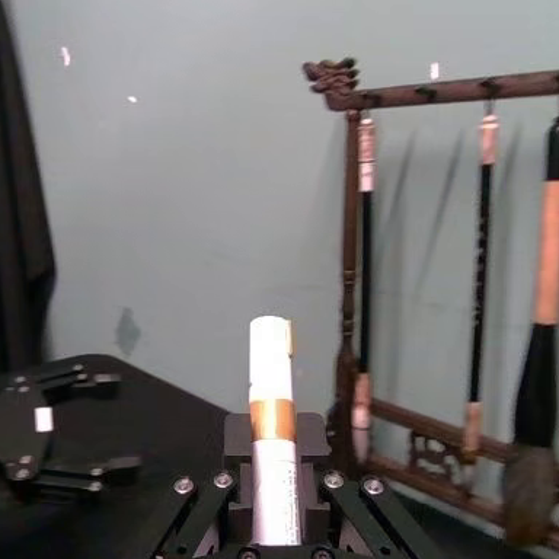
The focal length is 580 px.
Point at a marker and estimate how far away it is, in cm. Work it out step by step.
Pixel: (271, 379)
Edge pixels: (252, 431), (296, 430)
Apparent size = √((296 − 252)² + (431 − 430)²) = 44 px
Real size ≈ 1.2 cm
Depth = focal length × real size / apparent size = 580 × 1.2 / 44 = 15.8 cm
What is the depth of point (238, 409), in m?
0.656
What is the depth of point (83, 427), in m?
0.634
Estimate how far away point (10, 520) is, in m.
0.469
